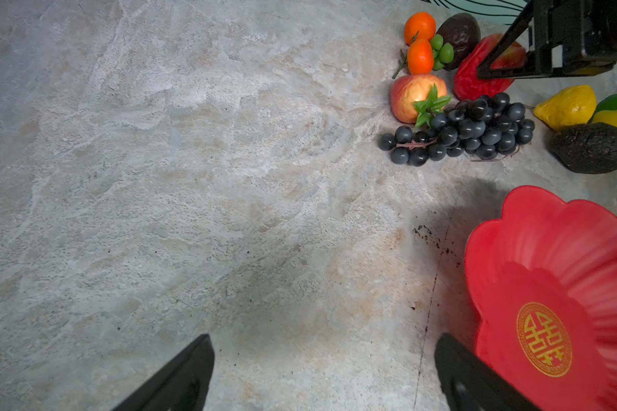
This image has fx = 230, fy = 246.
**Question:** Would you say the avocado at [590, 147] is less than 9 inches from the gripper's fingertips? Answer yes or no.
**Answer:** No

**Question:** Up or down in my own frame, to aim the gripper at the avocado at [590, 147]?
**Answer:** Up

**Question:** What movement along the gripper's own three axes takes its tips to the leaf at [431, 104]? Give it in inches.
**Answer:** 4.8 inches to the right, then 2.8 inches up, then 8.4 inches forward

